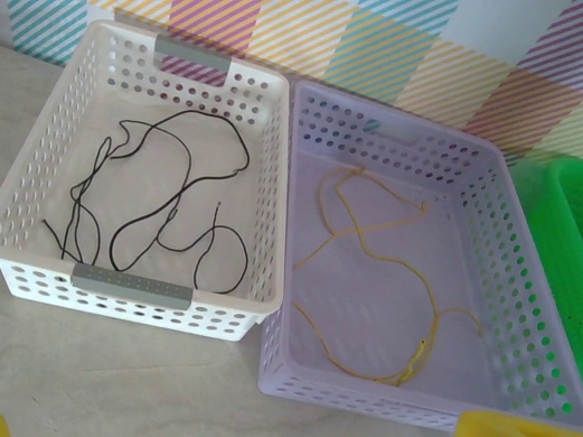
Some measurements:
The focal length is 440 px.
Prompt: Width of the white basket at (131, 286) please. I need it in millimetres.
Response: 209 millimetres

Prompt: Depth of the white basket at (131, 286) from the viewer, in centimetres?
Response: 28.7 centimetres

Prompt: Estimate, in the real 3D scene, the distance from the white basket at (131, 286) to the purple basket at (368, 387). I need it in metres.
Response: 0.172 metres

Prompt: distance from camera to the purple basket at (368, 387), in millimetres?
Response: 296 millimetres

